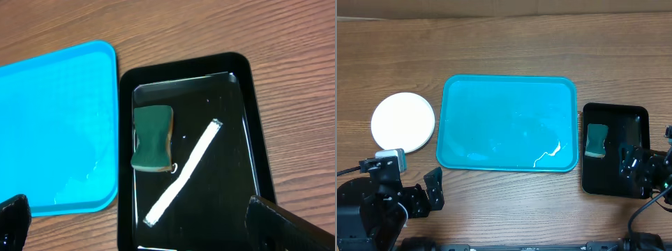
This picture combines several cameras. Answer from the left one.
Is the green sponge @ 152,136 leftward or rightward of the gripper? Answer: right
How far ahead of your fingertips is the green sponge @ 152,136, counting only the way the gripper faces? Answer: 212 millimeters
